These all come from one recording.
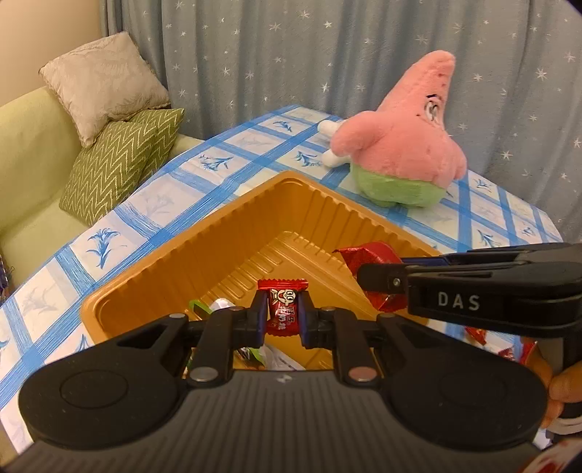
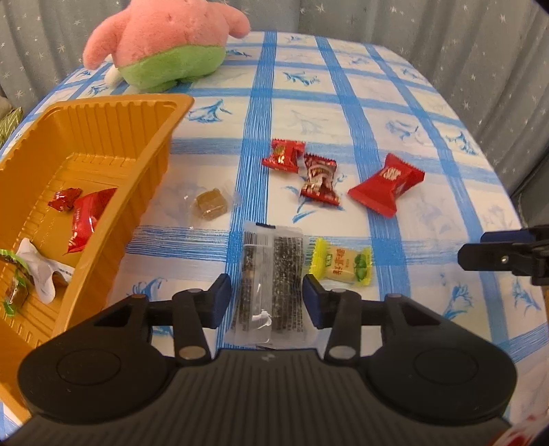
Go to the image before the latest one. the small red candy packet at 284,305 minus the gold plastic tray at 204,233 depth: -10.0 cm
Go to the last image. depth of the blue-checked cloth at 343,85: 33.5 cm
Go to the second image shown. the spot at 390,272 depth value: 18.0 cm
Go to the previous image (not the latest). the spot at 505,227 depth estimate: 38.9 cm
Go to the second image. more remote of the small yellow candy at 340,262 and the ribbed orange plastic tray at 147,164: The small yellow candy
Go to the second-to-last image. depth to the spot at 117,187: 68.4 cm
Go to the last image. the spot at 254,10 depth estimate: 44.3 cm
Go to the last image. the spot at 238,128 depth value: 26.3 cm
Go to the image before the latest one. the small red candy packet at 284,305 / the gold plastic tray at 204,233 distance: 12.9 cm
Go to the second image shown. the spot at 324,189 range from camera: 21.0 cm
